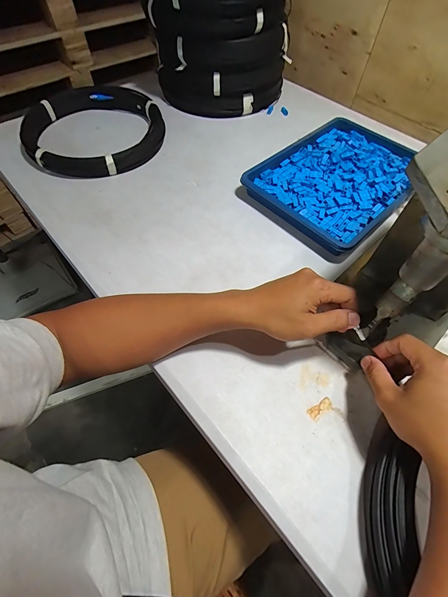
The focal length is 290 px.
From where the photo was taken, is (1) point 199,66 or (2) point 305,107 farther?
(2) point 305,107

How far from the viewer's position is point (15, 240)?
1.379 metres

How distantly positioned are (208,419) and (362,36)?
0.939m

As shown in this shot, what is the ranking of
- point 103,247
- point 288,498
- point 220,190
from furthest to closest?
point 220,190, point 103,247, point 288,498

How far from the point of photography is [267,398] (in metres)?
0.349

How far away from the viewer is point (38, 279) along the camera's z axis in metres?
1.265

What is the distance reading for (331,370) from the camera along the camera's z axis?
371mm

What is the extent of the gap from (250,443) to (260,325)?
13.3 centimetres

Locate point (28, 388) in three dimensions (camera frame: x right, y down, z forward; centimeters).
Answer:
(-18.2, 8.4, 26.6)

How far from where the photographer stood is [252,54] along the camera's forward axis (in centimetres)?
59.0

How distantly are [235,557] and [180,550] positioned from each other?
0.093 metres

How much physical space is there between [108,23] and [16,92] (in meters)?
0.457

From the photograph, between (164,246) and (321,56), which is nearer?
(164,246)

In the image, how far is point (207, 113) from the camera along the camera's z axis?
0.674m

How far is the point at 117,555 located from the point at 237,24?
855 millimetres

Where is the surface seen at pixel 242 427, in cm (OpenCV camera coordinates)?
(2.1, 14.9, 32.8)

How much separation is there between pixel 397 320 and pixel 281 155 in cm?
36.9

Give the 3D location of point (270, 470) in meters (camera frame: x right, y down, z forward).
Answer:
(0.049, 0.184, 0.305)

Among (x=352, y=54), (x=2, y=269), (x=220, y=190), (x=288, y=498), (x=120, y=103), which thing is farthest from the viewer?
(x=2, y=269)

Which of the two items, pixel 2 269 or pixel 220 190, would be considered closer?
pixel 220 190

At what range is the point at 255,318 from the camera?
12.29 inches

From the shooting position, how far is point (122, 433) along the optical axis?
0.963m

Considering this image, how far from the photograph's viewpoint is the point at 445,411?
0.238m
